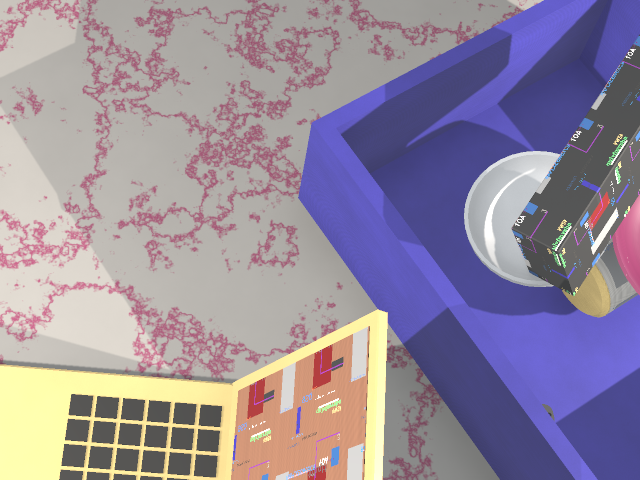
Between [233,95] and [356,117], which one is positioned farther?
[233,95]

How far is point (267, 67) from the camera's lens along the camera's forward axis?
111.3cm

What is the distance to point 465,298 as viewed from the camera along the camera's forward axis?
3.394 ft

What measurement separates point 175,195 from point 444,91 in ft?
0.757

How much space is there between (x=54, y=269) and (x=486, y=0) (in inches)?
17.86

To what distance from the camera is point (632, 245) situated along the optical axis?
3.221 feet

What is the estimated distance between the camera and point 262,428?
917 millimetres

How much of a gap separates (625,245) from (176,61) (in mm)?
405

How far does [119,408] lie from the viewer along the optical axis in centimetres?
95.9

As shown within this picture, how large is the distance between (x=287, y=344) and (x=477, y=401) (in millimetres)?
158

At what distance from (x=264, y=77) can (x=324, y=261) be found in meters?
0.177

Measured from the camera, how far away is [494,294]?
1.038 meters

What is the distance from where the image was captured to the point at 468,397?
37.41 inches

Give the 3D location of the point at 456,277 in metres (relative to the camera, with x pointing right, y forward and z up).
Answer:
(0.109, 1.042, -0.030)

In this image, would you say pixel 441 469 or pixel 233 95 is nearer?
pixel 441 469

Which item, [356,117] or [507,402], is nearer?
[507,402]

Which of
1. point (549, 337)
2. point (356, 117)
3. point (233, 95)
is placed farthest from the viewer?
point (233, 95)

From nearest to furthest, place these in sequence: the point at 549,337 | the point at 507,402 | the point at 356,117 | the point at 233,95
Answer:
the point at 507,402
the point at 356,117
the point at 549,337
the point at 233,95

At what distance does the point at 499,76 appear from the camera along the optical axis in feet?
3.498

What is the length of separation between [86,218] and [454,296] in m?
0.313

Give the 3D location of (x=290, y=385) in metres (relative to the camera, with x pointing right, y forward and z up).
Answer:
(-0.020, 0.901, -0.101)

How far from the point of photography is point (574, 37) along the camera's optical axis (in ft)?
3.591

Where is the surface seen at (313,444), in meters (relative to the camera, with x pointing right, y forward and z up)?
(-0.004, 0.854, -0.134)
